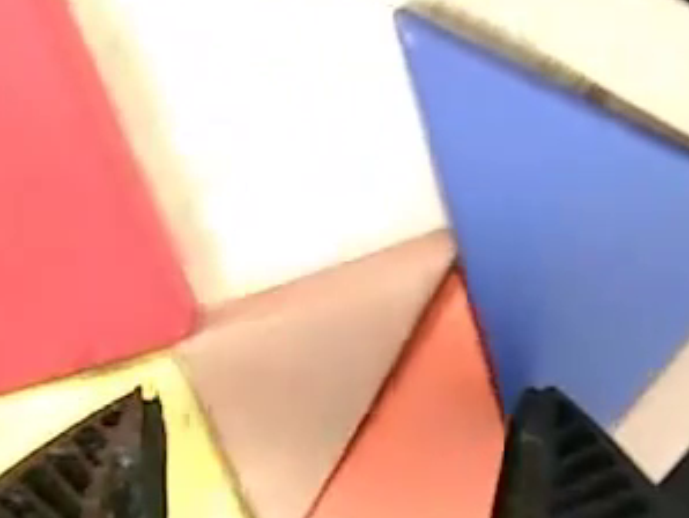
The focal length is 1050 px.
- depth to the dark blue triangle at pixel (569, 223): 0.122 metres
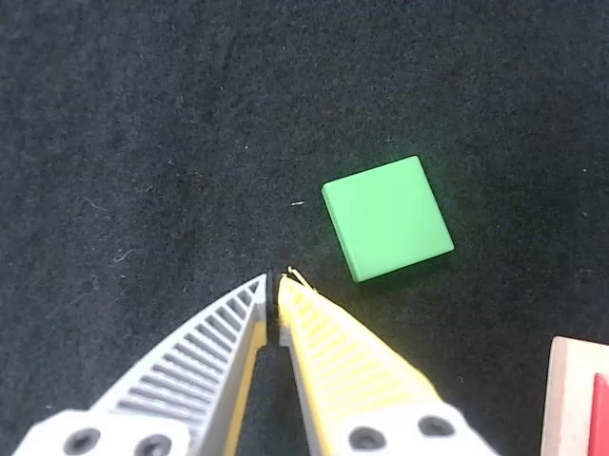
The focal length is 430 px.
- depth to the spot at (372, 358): 0.094 metres
